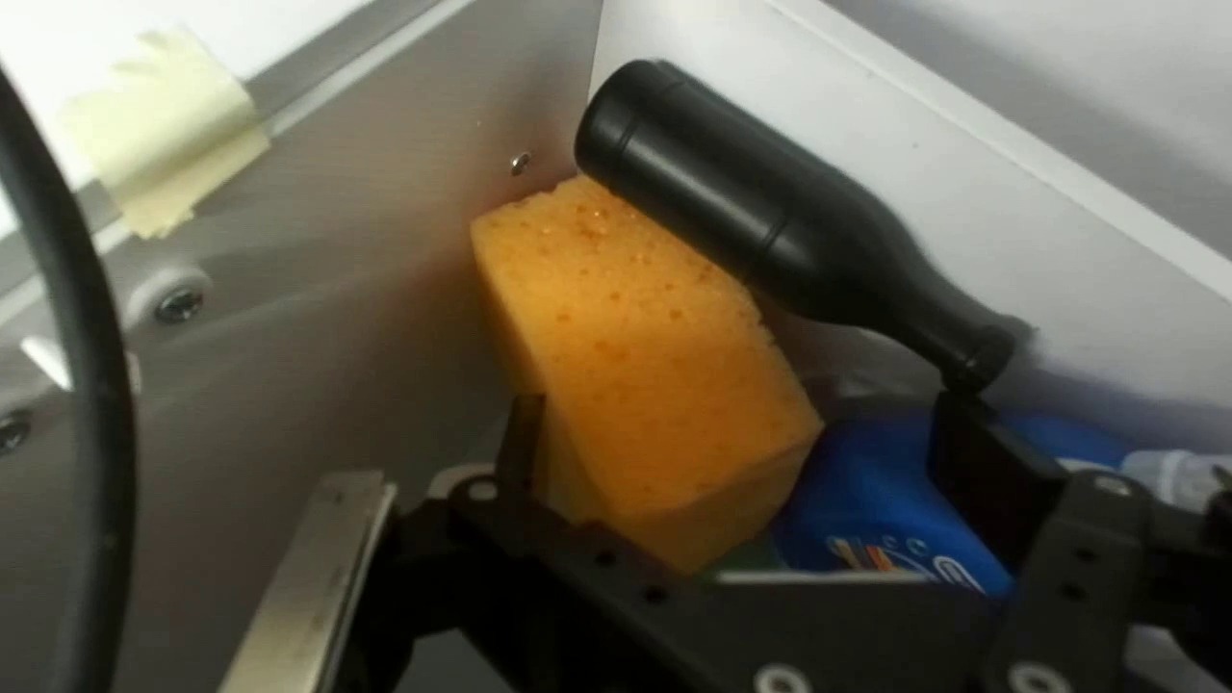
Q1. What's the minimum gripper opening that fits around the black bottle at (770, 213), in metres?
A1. About 0.033 m.

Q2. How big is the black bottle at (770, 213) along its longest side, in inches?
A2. About 4.5 in.

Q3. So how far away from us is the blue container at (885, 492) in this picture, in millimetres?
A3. About 165 mm.

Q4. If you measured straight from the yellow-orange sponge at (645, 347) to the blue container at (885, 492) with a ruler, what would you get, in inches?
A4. About 2.6 in.

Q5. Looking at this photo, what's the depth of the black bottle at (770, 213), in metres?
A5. About 0.162 m.

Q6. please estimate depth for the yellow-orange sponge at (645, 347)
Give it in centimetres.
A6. About 17.0 cm.

